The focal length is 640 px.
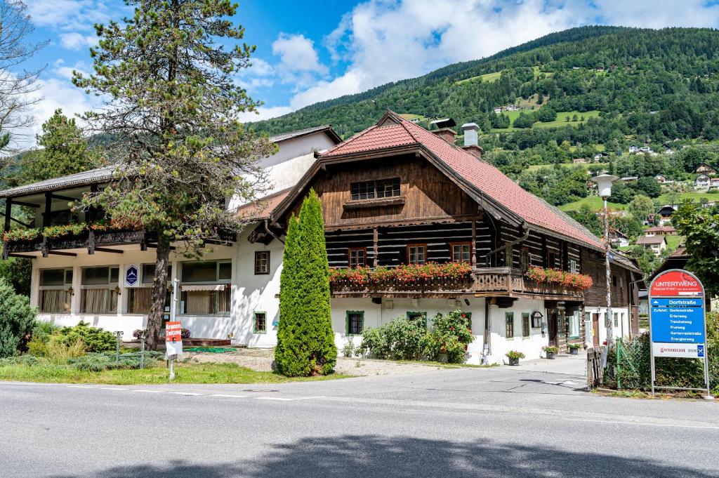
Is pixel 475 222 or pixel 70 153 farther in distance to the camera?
pixel 70 153

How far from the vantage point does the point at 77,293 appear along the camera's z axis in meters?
38.2

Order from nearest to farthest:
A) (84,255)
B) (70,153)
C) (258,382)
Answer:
(258,382) → (84,255) → (70,153)

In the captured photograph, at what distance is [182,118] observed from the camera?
77.4ft

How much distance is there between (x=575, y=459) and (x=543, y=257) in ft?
79.0

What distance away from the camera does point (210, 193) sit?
25.3m

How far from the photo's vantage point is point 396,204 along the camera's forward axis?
28.4m

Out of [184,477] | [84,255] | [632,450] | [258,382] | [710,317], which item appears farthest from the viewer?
[84,255]

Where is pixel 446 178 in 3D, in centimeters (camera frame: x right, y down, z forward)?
(375, -259, 2725)

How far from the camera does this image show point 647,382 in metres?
15.2

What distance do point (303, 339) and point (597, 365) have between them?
30.0 feet

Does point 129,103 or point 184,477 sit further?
point 129,103

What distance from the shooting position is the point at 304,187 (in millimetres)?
30328

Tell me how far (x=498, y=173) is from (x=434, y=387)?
22.3 meters

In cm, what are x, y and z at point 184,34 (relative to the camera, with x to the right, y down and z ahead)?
(-626, -730, 2272)

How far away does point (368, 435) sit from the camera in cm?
948

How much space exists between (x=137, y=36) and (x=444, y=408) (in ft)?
56.9

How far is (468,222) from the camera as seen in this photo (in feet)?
92.0

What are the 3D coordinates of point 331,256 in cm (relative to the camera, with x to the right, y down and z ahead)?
(-141, 87, 3153)

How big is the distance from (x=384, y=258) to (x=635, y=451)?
2169 cm

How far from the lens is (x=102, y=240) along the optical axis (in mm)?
33094

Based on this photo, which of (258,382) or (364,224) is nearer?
(258,382)

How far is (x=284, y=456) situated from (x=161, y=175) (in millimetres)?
17291
